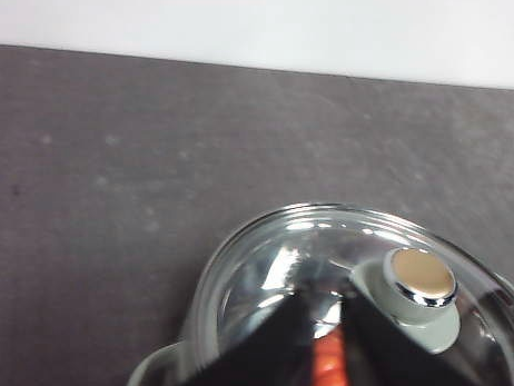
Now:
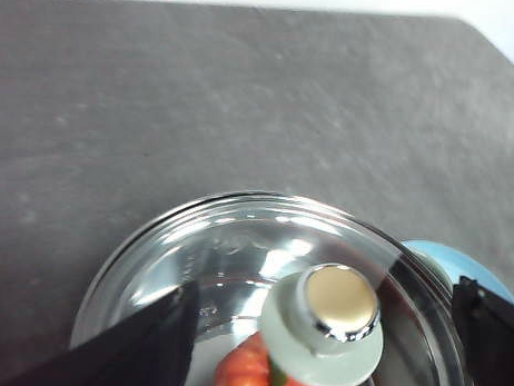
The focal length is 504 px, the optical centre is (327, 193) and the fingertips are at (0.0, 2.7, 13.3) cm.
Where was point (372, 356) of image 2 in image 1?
[449, 330]
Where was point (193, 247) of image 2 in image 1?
[292, 247]
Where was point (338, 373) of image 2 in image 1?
[418, 339]
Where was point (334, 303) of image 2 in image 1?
[416, 275]
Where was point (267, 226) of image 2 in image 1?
[354, 240]
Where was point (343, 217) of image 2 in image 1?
[422, 233]
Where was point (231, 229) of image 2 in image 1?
[324, 238]
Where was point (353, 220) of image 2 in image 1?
[432, 236]
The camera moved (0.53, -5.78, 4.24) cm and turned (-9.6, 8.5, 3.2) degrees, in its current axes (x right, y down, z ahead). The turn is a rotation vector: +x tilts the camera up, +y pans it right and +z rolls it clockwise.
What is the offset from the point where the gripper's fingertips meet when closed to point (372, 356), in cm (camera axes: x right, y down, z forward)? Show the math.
In image 1: (449, 330)
Lens distortion: small
Corrected for the turn = (449, 330) rotated by (9.6, -8.5, -3.2) degrees = (374, 236)
Shift in y = 236 − 356 = -120 px
Pixels from centre = 236 − 193 = 43 px
Depth = (focal length × move down − pixels from centre × move ahead) ÷ shift = (504 × (-5.78) − 43 × 4.24) ÷ (-120) = (-2913.12 − 182.32) ÷ (-120) = -3095.44 ÷ (-120) = 25.8 cm
Right of the camera = (x − centre x) × depth ÷ focal length = (372 − 327) × 25.8 ÷ 504 = 2.3 cm
Down from the camera = (y − centre y) × depth ÷ focal length = (356 − 193) × 25.8 ÷ 504 = 8.3 cm
Offset = (right, down, depth) − fingertips = (2.3, 8.3, 25.8) − (0.0, 2.7, 13.3) = (2.3, 5.6, 12.5) cm
Between the fingers? no
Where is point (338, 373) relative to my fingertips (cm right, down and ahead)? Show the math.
In image 1: (418, 339)
Lens distortion: small
Corrected for the turn = (418, 339) rotated by (9.6, -8.5, -3.2) degrees = (346, 246)
Shift in y = 246 − 373 = -127 px
Pixels from centre = 246 − 193 = 53 px
Depth = (focal length × move down − pixels from centre × move ahead) ÷ shift = (504 × (-5.78) − 53 × 4.24) ÷ (-127) = (-2913.12 − 224.72) ÷ (-127) = -3137.84 ÷ (-127) = 24.7 cm
Right of the camera = (x − centre x) × depth ÷ focal length = (338 − 327) × 24.7 ÷ 504 = 0.5 cm
Down from the camera = (y − centre y) × depth ÷ focal length = (373 − 193) × 24.7 ÷ 504 = 8.8 cm
Offset = (right, down, depth) − fingertips = (0.5, 8.8, 24.7) − (0.0, 2.7, 13.3) = (0.5, 6.1, 11.4) cm
Between the fingers? no
